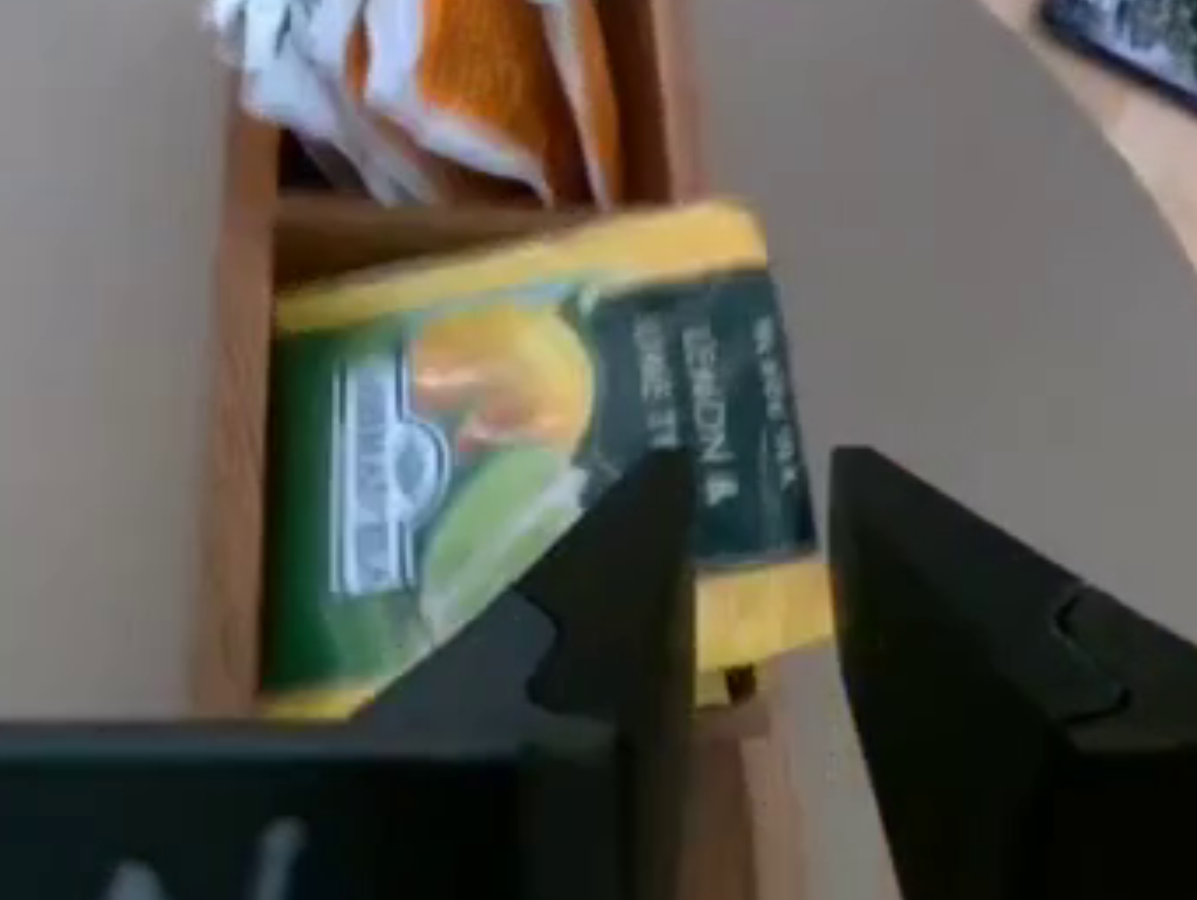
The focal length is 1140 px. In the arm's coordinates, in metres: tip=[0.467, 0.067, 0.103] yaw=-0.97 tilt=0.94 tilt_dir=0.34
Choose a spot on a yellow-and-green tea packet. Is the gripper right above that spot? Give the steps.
Yellow-and-green tea packet: pixel (519, 457)
Going straight down, the gripper lands at: (527, 714)
Gap right in the image ~ -0.016 m
Gap up in the image ~ 0.023 m
Image right, in the arm's axes = (cos(yaw), sin(yaw)) = (cos(-0.97), sin(-0.97)) = (0.565, -0.825)
Image up, in the arm's axes = (-sin(yaw), cos(yaw)) = (0.825, 0.565)
Move = gap right * image right + gap up * image up = -0.016 * (0.565, -0.825) + 0.023 * (0.825, 0.565) = (0.010, 0.026) m
New position = tip + move = (0.467, 0.067) + (0.010, 0.026) = (0.477, 0.093) m
Distance to move = sqrt(0.010**2 + 0.026**2) = 0.028 m
Lined up (within 0.02 m)? 0.028 >= 0.02, so no
